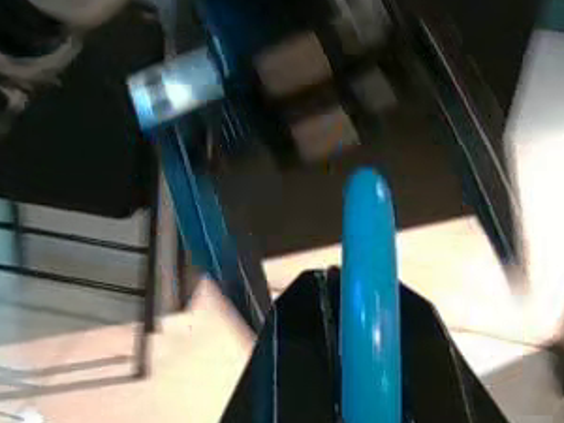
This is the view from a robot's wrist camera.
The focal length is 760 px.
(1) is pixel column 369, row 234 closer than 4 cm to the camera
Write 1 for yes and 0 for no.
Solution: 0
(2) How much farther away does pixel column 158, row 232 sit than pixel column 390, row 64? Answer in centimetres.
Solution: 103.3 cm.
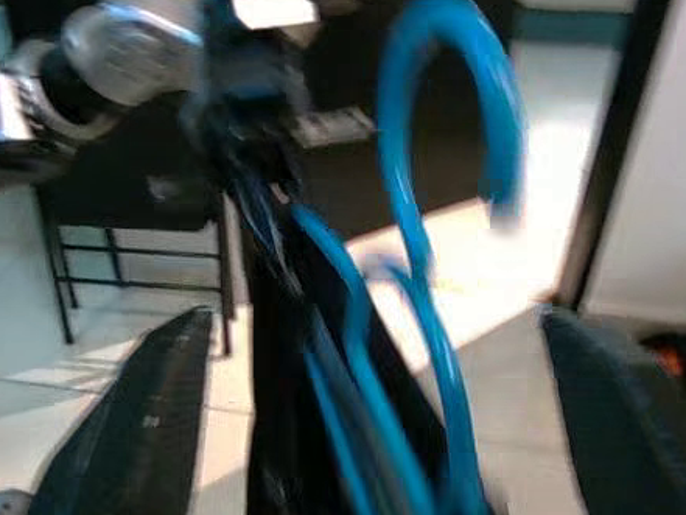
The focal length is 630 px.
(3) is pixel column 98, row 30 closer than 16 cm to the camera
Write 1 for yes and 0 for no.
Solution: 0
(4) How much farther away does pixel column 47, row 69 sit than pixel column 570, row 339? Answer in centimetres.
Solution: 30.6 cm.
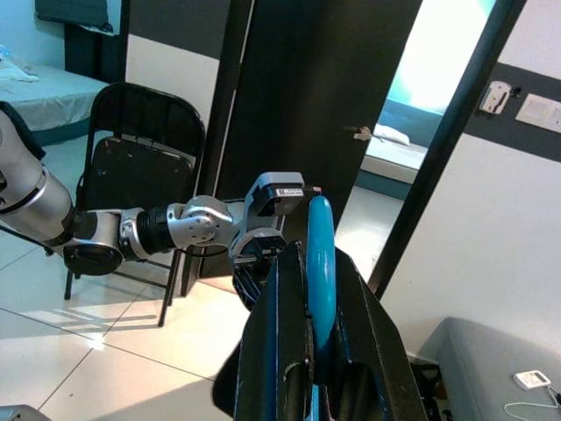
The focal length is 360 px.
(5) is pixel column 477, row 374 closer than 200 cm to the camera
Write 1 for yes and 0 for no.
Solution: 1
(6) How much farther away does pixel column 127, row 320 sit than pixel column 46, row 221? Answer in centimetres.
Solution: 94.3 cm.
